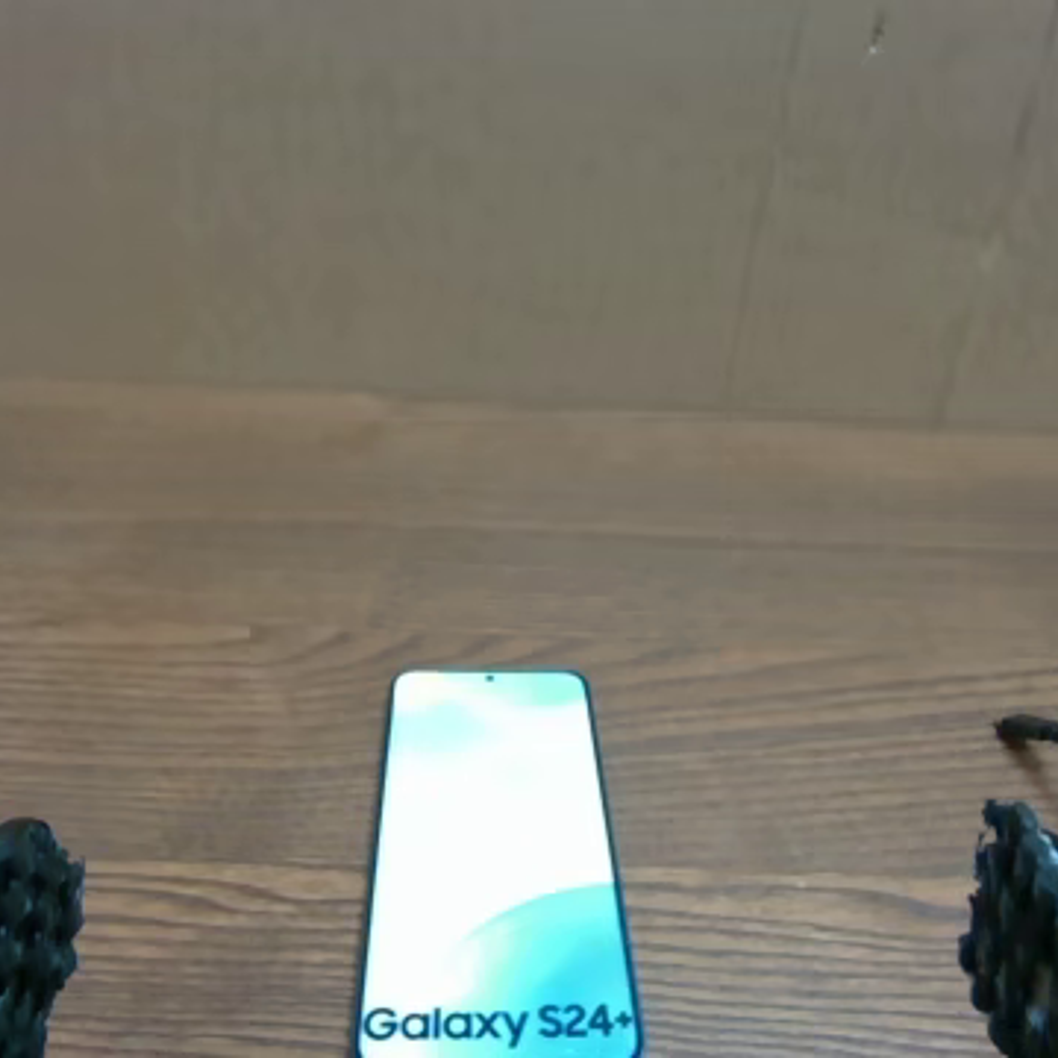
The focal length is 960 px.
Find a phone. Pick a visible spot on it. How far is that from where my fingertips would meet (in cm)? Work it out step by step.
Where the fingertips would meet: at (525, 868), depth ≈ 9.5 cm
Phone: at (495, 950), depth ≈ 26.6 cm
Forward = object depth − fingertip depth = 26.6 − 9.5 = 17.1 cm
Right of the fingertips ≈ -1.0 cm
Down from the fingertips ≈ 8.3 cm
Distance = √(forward² + right² + down²) = √(17.1² + (-1.0)² + 8.3²) = 19.0 cm
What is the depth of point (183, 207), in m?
0.564
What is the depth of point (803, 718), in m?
0.372
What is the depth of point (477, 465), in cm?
54.3
